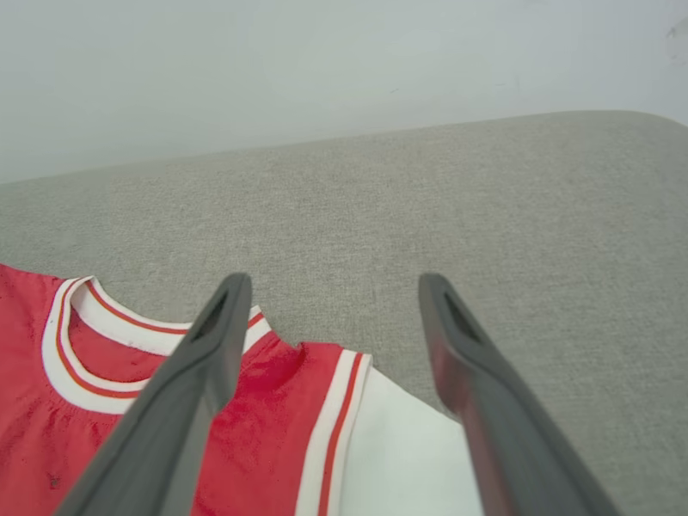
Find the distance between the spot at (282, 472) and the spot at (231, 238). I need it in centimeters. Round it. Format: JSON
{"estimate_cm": 18}
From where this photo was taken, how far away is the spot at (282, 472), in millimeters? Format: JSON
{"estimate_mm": 179}
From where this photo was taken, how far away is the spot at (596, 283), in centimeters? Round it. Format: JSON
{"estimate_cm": 25}
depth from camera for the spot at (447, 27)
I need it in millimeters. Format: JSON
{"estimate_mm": 515}
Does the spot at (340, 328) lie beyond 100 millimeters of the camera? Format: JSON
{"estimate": true}
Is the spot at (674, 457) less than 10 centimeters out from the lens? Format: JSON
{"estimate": false}
